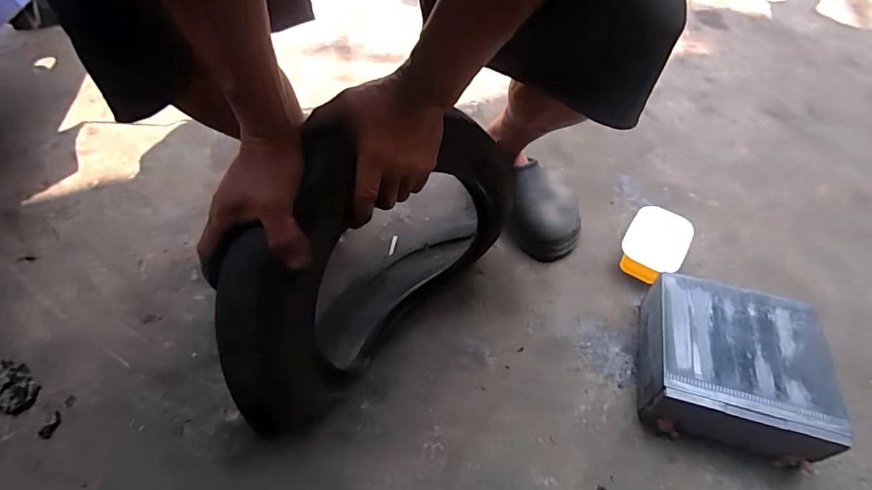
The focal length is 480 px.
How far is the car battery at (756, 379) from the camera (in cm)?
56.5
